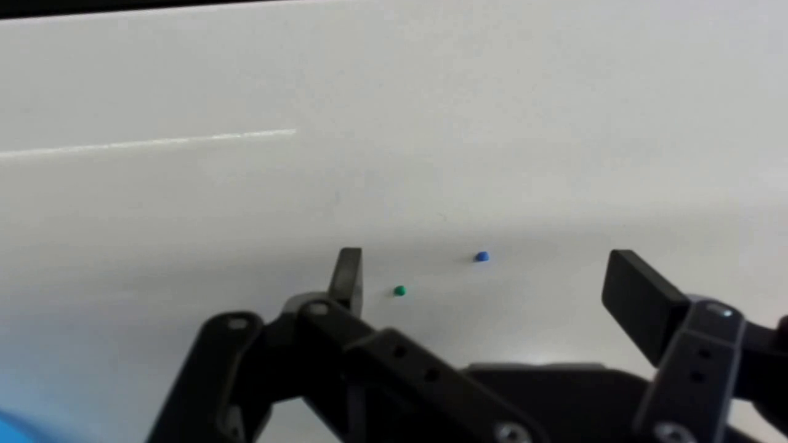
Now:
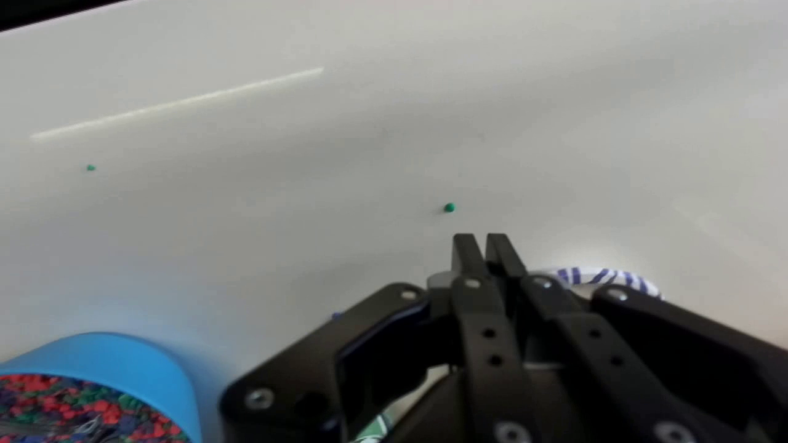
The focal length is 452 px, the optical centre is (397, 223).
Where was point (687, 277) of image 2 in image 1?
hidden
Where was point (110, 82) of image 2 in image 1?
[22, 98]
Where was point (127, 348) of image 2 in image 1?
out of view
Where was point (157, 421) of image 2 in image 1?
out of view
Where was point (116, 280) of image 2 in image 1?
out of view
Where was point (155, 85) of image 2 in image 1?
[76, 110]
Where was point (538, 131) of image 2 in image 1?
[504, 218]
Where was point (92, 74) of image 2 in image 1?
[0, 87]
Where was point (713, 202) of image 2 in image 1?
hidden
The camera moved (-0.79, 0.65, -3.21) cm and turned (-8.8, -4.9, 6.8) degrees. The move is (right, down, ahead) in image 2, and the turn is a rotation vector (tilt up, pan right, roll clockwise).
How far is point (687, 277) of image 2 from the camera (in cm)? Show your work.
Match in image 1: hidden, so can't triangulate
Depth by eye ≈ 35.0 cm
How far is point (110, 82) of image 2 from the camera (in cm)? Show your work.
Match in image 1: (22, 98)
Lens distortion: small
With the camera's turn undone = (22, 98) rotated by (8.8, 4.9, -6.8) degrees = (52, 74)
Disparity in x = 52 - 110 = -58 px
Pixels from centre = 52 - 397 = -345 px
Depth = (focal length × move right - pixels from centre × move ahead) / disparity = (452 × (-0.79) - (-345) × (-3.21)) / (-58) = (-357.08 - 1107.45) / (-58) = -1464.53 / (-58) = 25.3 cm
